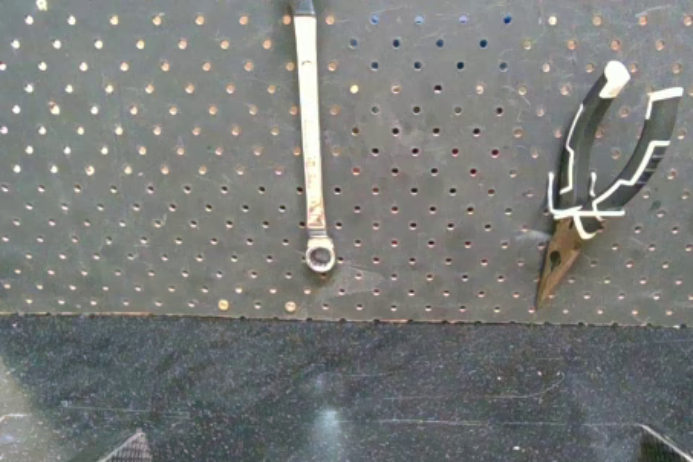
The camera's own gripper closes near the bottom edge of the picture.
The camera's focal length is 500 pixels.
What lateral and vertical jog brings the TCP onto the line toward the pegboard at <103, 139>? No need to be exact. -> left 20 centimeters; up 1 centimeter
What advance is still needed to bring the fingertips level with the pegboard? No need to be exact. -> around 25 centimeters
The pliers at <582, 201>: left or right of the hand? -> right
Robot, how far forward along the approach axis is the pliers at <582, 201> from your fingertips? No need to be exact. -> around 25 centimeters
